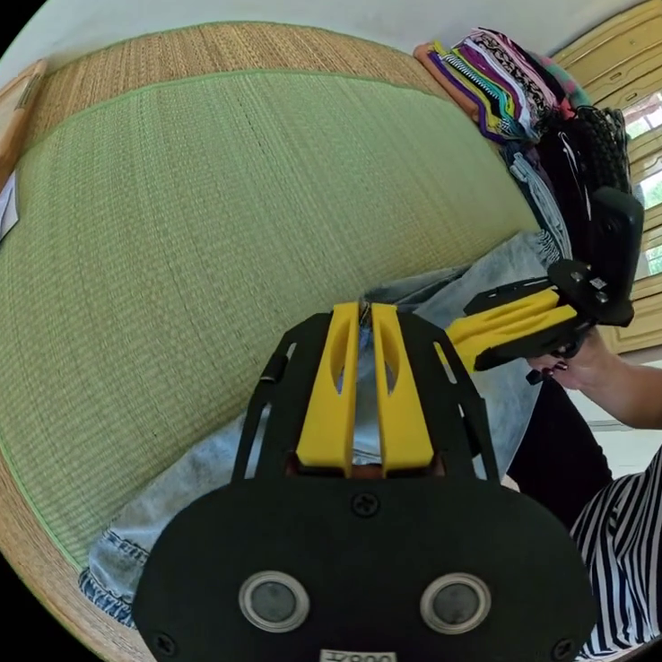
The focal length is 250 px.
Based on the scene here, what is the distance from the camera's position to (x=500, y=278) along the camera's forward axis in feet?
1.501

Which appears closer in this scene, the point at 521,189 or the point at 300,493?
the point at 300,493

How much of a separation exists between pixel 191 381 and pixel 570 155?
1.206 m

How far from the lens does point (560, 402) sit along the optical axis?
44.0cm

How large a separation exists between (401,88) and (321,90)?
327mm

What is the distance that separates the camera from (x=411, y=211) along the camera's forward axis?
16.76 inches

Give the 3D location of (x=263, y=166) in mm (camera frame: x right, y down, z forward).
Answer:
(-110, -244, 329)

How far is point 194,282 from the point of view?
0.276 m

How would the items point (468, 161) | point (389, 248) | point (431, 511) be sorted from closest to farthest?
point (431, 511) → point (389, 248) → point (468, 161)

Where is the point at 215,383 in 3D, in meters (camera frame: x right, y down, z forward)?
(-0.130, 0.059, 0.269)

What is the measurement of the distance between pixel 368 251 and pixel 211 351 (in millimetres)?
261

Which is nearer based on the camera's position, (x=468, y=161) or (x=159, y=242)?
(x=159, y=242)

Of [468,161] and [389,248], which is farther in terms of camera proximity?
[468,161]

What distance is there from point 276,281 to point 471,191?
0.566 meters

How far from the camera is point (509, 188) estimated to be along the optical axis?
64.3 cm

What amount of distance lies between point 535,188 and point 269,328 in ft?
3.345

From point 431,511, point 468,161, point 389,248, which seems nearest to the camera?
point 431,511

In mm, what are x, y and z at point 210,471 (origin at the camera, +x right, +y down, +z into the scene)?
(-120, 135, 213)

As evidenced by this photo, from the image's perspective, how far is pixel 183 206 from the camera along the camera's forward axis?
279 mm

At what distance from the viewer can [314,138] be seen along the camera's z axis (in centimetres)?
37.1

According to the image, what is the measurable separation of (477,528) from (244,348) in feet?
0.924

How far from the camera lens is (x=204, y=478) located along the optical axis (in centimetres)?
20.8

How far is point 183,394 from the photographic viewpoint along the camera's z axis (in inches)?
9.96
